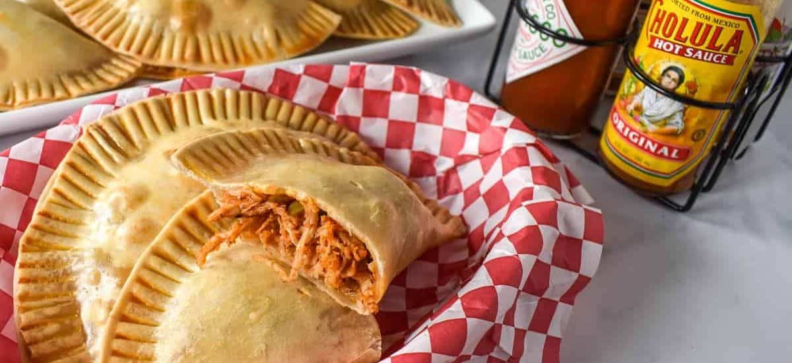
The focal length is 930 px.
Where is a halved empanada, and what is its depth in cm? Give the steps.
Location: (319, 210)
Endpoints: (174, 153), (459, 236)
Span in the image = sqrt((459 - 174)^2 + (236 - 153)^2) = 297 px
Physical span ≈ 10.9 cm
Depth = focal length * physical span / span in the image = 930 * 10.9 / 297 = 34.1 cm
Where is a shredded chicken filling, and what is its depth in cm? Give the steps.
Location: (297, 239)
Endpoints: (218, 203), (372, 276)
Span in the image = sqrt((372 - 218)^2 + (276 - 203)^2) = 170 px
Physical span ≈ 6.1 cm
Depth = focal length * physical span / span in the image = 930 * 6.1 / 170 = 33.4 cm
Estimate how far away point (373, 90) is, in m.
0.43
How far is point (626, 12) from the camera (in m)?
0.40
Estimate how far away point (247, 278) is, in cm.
33.1
